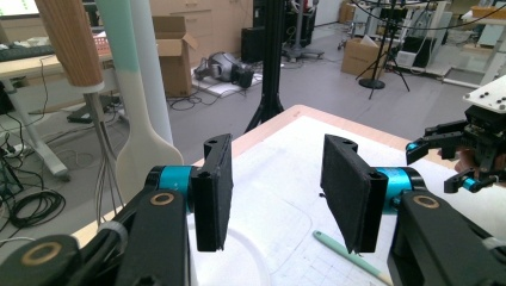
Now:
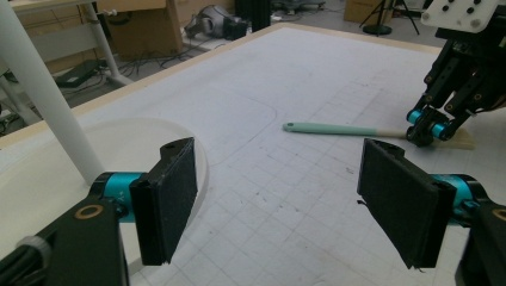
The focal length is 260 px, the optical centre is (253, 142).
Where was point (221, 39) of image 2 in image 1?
[228, 84]
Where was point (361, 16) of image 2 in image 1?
[357, 69]
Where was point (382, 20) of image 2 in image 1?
[376, 76]
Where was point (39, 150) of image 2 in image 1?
hidden
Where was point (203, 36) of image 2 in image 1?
[211, 79]
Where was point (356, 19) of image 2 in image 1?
[352, 72]
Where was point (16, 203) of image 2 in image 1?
out of view
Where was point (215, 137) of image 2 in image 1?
[268, 244]
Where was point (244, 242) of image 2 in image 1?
out of view
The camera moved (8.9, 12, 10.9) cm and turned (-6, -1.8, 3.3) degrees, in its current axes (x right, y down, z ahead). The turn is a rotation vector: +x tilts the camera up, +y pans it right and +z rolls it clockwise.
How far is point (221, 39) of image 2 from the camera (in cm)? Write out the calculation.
Match in image 1: (228, 84)
Lens distortion: small
Without the rotation = (228, 84) rotated by (6, 1.8, -3.3) degrees = (231, 56)
Parallax in y = 56 − 39 = 17 px
Pixels from centre = 56 − 142 = -86 px
Depth = (focal length × move down − pixels from centre × move ahead) ÷ parallax = (260 × 12 − (-86) × 10.9) ÷ 17 = (3120 − (-937.4)) ÷ 17 = 4057.4 ÷ 17 = 238.7 cm
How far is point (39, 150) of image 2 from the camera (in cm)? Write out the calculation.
Match in image 1: hidden, so can't triangulate
Depth ≈ 28.2 cm
